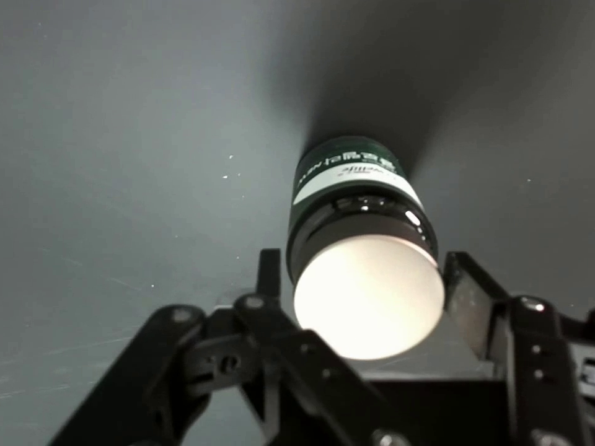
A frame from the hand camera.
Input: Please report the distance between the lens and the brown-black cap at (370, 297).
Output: 16.5 centimetres
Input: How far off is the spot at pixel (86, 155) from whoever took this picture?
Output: 26.6 centimetres
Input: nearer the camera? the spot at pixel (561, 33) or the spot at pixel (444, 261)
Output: the spot at pixel (561, 33)
